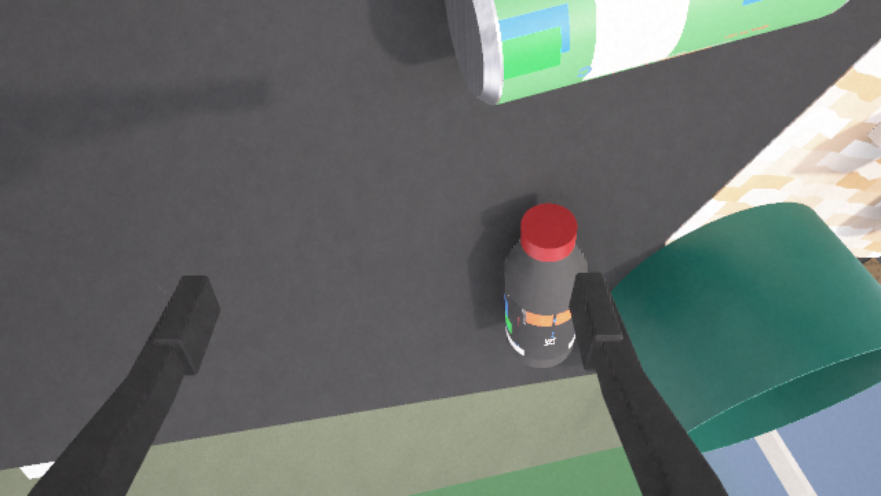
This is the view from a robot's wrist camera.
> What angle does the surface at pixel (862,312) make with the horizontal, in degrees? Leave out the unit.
90
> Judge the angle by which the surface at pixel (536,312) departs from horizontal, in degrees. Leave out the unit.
34
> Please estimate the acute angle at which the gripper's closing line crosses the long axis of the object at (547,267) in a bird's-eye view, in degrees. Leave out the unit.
83
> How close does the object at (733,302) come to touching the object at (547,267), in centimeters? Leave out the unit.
4.8
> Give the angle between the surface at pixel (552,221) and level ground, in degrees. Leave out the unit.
90
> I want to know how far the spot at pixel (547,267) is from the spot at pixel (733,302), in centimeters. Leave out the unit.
15.1
